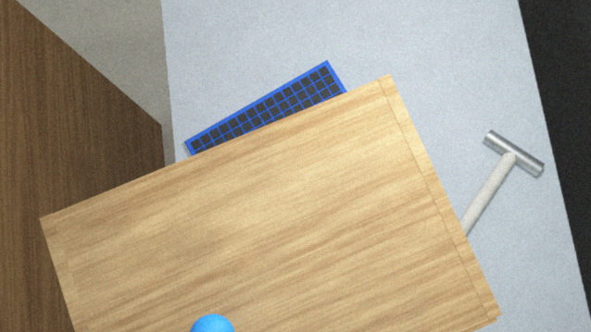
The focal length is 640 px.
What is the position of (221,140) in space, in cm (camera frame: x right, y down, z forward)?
(-13.2, -4.7, 115.3)

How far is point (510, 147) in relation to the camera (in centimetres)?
109.2

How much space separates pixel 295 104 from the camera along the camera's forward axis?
3.793ft

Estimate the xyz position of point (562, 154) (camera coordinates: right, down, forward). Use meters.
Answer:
(0.568, -0.023, 1.322)

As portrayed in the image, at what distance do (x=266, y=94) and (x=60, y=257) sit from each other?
0.622 m

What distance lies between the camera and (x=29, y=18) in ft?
4.089

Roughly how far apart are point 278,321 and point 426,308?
0.438ft

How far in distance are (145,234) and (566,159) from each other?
3.276 feet

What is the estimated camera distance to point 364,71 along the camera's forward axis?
3.842 feet

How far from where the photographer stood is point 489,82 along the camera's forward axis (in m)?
1.145

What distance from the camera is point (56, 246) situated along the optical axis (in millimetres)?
609

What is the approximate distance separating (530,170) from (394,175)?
0.590 metres

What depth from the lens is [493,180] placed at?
3.560 feet

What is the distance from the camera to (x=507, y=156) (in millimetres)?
1092
